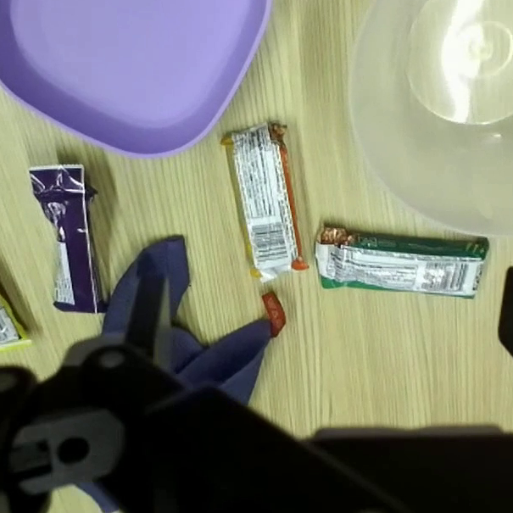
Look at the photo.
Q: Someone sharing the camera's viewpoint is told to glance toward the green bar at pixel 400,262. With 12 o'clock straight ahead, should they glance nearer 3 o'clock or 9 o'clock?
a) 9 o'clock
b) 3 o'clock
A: b) 3 o'clock
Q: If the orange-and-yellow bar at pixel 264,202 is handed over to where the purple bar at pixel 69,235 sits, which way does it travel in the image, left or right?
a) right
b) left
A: b) left
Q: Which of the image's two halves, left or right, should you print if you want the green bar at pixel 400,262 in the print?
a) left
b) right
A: b) right
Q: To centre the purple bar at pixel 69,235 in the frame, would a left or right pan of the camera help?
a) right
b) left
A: b) left
